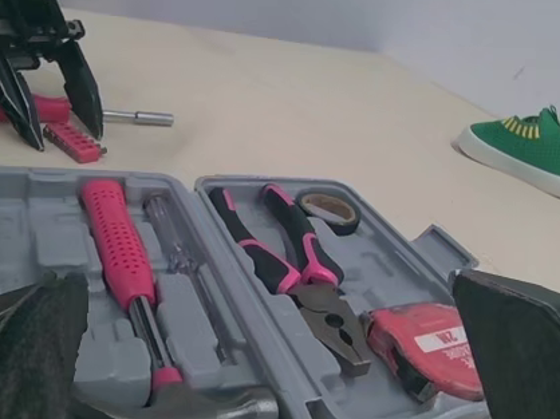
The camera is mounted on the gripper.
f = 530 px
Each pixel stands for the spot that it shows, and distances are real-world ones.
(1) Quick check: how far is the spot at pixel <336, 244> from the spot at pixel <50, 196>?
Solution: 0.165 m
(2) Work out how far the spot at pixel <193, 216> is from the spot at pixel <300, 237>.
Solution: 0.061 m
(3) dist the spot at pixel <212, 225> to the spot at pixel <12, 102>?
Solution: 0.172 m
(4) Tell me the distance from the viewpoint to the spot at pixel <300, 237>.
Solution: 0.297 m
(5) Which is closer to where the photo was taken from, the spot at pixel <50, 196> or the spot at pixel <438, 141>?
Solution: the spot at pixel <50, 196>
